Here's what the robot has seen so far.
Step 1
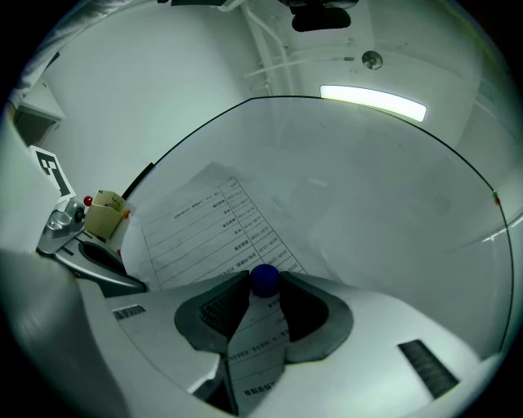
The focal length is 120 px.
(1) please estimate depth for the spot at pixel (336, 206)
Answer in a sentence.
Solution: The z-distance from the camera to the spot at pixel (336, 206) is 13.5 cm.
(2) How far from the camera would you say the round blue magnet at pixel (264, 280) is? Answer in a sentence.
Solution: Relative to the camera, the round blue magnet at pixel (264, 280) sits at a depth of 10.0 cm.
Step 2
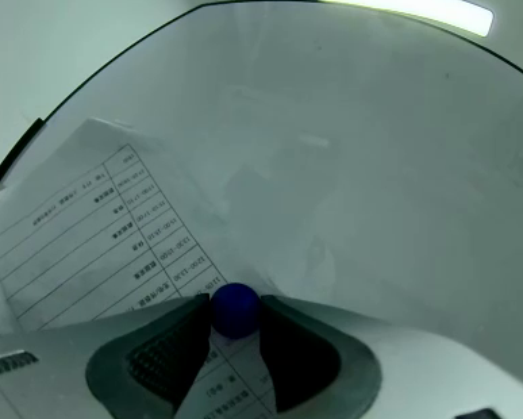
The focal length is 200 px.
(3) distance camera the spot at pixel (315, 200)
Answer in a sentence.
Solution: Looking through the camera, the spot at pixel (315, 200) is about 13.9 cm away.
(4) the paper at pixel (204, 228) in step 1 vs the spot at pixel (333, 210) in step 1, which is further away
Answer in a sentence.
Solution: When the paper at pixel (204, 228) in step 1 and the spot at pixel (333, 210) in step 1 are compared by camera distance, the farther is the paper at pixel (204, 228) in step 1.
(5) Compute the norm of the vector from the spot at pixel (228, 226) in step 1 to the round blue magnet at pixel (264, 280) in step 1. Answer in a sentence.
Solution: Going straight from the spot at pixel (228, 226) in step 1 to the round blue magnet at pixel (264, 280) in step 1 covers 7.8 cm.
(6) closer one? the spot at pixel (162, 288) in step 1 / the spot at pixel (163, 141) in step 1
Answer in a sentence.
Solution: Measured from the camera, the closer of the spot at pixel (162, 288) in step 1 and the spot at pixel (163, 141) in step 1 is the spot at pixel (162, 288) in step 1.
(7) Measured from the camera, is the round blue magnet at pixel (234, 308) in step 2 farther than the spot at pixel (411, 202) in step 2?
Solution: nope
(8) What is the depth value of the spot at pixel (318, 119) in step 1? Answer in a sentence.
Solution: From the look of it, the spot at pixel (318, 119) in step 1 is 25.9 cm from the camera.
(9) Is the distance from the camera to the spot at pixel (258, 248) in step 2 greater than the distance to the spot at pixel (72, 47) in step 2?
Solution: nope
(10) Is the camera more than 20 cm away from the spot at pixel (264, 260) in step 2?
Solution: nope
